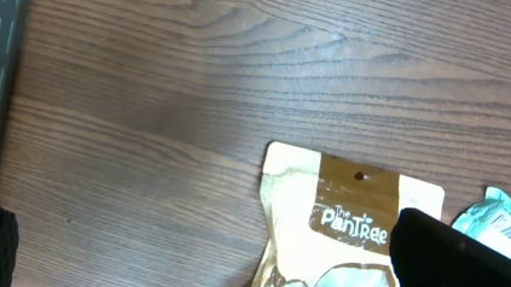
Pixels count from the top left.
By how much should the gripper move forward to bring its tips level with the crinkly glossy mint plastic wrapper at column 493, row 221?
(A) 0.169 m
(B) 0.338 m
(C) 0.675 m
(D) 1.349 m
(A)
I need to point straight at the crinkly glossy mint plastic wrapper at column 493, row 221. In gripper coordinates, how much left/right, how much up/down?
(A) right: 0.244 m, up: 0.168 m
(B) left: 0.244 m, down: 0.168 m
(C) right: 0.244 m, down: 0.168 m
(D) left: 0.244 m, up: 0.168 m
(C)
